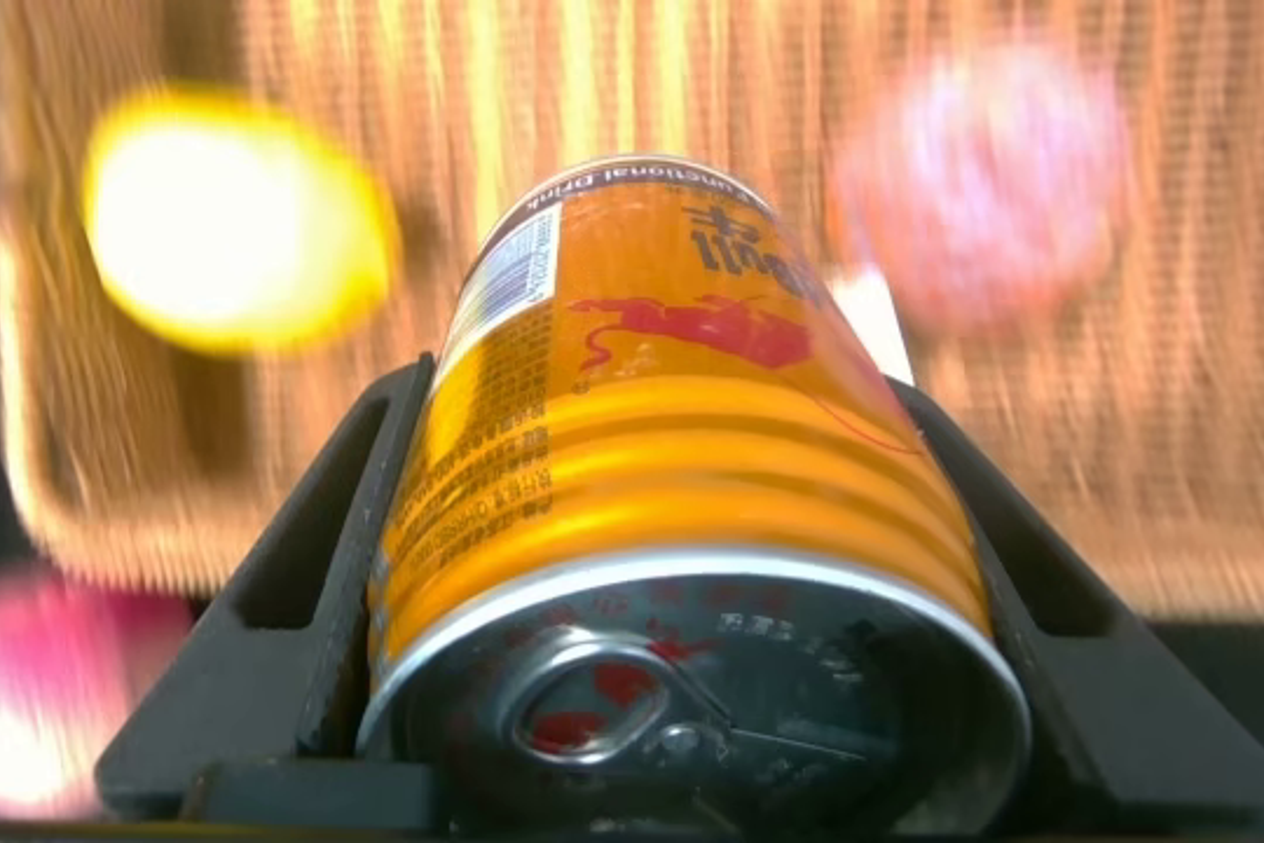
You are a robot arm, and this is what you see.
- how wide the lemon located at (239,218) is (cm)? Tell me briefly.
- Just about 7.8 centimetres.
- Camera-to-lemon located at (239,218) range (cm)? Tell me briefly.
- That's 18.9 centimetres.
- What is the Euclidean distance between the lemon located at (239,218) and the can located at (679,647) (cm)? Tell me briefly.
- Roughly 16.9 centimetres.
